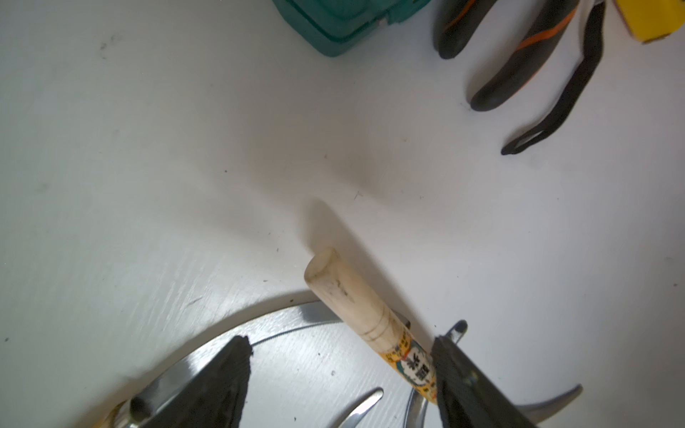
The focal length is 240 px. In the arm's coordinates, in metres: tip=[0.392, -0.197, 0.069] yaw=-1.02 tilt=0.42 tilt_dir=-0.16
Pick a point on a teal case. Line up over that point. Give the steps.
Teal case: at (331, 23)
Where the gripper would land: (326, 311)
Error right in the image ≈ 0.002 m
Error up in the image ≈ 0.120 m
Image right, in the arm's axes = (cos(yaw), sin(yaw)) = (cos(-1.02), sin(-1.02)) = (0.523, -0.852)
Image up, in the arm's axes = (-sin(yaw), cos(yaw)) = (0.852, 0.523)
Move = error right × image right + error up × image up = 0.002 × (0.523, -0.852) + 0.120 × (0.852, 0.523) = (0.103, 0.061) m
Target = tip + move = (0.392, -0.197) + (0.103, 0.061) = (0.495, -0.136) m
Length of the move = √(0.103² + 0.061²) = 0.120 m
Lined up before moving (within 0.02 m)? 0.120 ≥ 0.02, so no
